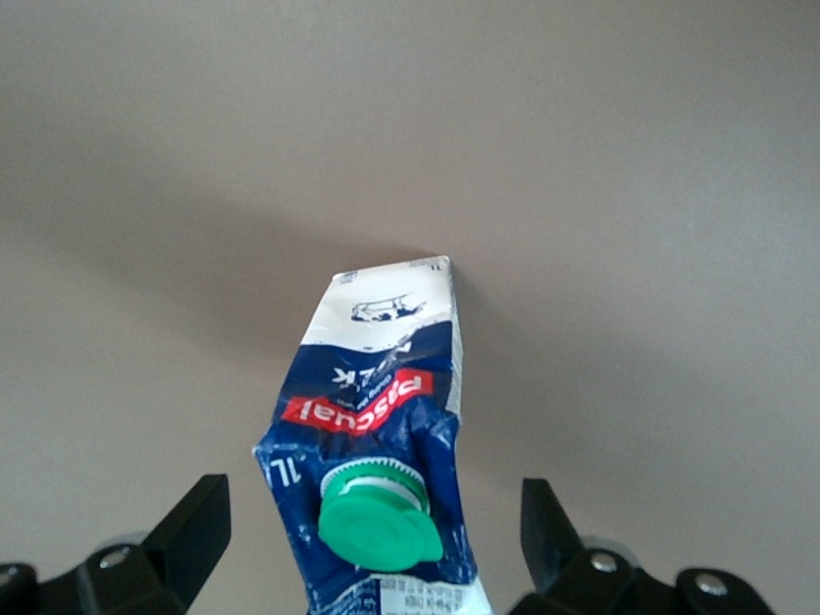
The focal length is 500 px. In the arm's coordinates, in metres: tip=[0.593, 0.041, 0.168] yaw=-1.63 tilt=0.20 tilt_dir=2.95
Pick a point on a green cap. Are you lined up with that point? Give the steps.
Green cap: pixel (378, 519)
Where the gripper would land: (380, 489)
Error right in the picture ≈ 0.002 m
Error up in the picture ≈ 0.014 m (as if seen from straight overhead; perspective puts the point's pixel below the landing spot)
Picture right, in the arm's axes = (cos(yaw), sin(yaw)) = (cos(-1.63), sin(-1.63)) = (-0.059, -0.998)
Picture up, in the arm's axes = (-sin(yaw), cos(yaw)) = (0.998, -0.059)
Move = error right × picture right + error up × picture up = 0.002 × (-0.059, -0.998) + 0.014 × (0.998, -0.059) = (0.014, -0.003) m
New position = tip + move = (0.593, 0.041) + (0.014, -0.003) = (0.607, 0.038) m
Distance to move = √(0.014² + (-0.003)²) = 0.014 m
Lined up (within 0.02 m)? 0.014 < 0.02, so yes
